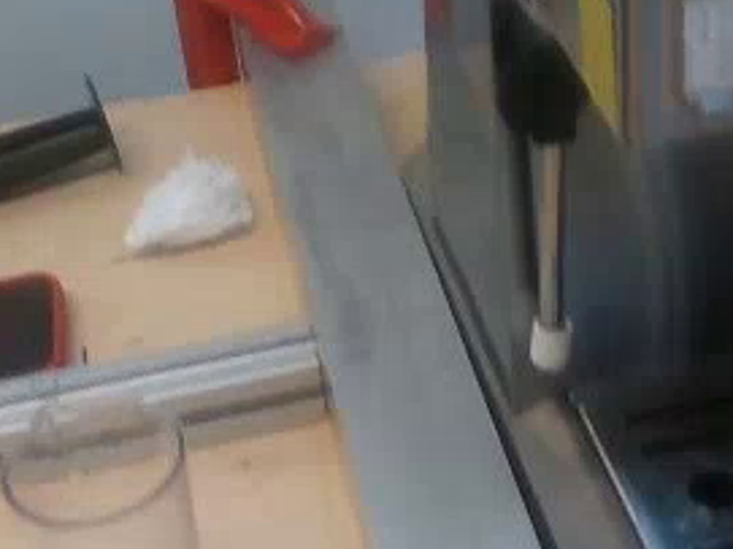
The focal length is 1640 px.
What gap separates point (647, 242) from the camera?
520 mm

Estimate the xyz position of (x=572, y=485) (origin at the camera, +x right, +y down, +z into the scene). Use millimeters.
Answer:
(65, 67, 521)

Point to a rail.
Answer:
(31, 425)

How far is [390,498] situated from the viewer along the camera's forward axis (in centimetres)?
52.5

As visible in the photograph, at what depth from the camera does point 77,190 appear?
31.11 inches

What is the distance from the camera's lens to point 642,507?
0.506 metres

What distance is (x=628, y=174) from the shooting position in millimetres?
503

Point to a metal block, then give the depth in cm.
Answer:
[380, 344], 59.1 cm

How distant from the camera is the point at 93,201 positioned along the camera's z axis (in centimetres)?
78.0

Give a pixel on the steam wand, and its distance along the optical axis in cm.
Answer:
[547, 209], 49.9 cm

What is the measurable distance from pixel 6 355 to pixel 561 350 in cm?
25.0

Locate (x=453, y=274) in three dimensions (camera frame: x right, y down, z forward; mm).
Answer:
(33, 0, 621)

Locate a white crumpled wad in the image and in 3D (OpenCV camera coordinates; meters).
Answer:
(190, 204), at (-0.078, -0.031, 0.733)

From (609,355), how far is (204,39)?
368 millimetres

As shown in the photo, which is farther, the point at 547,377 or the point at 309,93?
the point at 309,93

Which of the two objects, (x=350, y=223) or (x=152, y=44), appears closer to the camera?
(x=350, y=223)

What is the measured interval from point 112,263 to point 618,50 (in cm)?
41.8

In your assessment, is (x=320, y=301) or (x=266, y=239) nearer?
(x=320, y=301)

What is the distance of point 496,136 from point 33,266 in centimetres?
30.9

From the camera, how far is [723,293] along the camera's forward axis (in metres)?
0.541

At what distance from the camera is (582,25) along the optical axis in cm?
38.3
